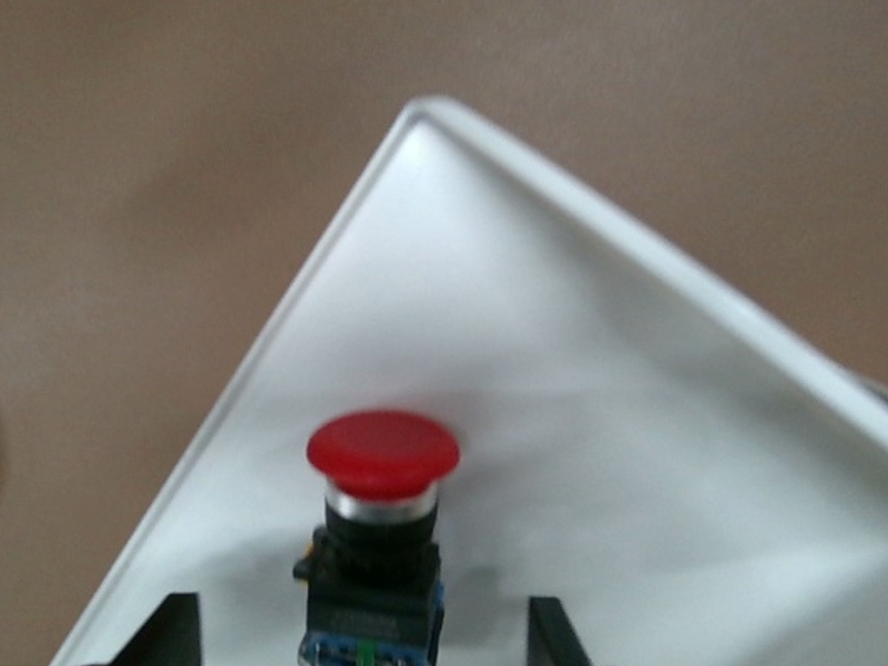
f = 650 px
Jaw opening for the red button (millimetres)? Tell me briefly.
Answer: 40 mm wide.
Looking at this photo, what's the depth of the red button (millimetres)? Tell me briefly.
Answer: 168 mm from the camera.
